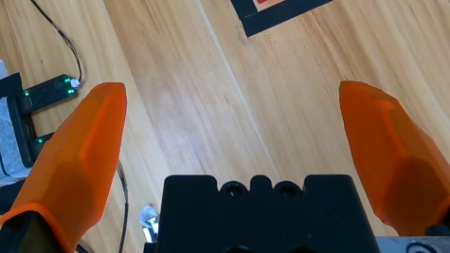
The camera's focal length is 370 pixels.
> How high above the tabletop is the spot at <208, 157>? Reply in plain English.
It's 0.0cm up.
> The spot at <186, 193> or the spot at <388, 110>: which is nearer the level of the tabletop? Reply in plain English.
The spot at <388, 110> is lower.
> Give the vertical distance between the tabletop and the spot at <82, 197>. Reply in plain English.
It's 25.3cm up.
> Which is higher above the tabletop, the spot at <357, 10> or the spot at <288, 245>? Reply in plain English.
It's the spot at <288, 245>.
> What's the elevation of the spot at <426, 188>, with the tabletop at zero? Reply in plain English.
Its height is 25.1cm.
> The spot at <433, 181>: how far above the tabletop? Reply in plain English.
It's 25.3cm up.
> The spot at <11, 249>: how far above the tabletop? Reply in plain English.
It's 28.0cm up.
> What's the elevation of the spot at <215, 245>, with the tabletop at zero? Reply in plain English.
It's 28.3cm up.
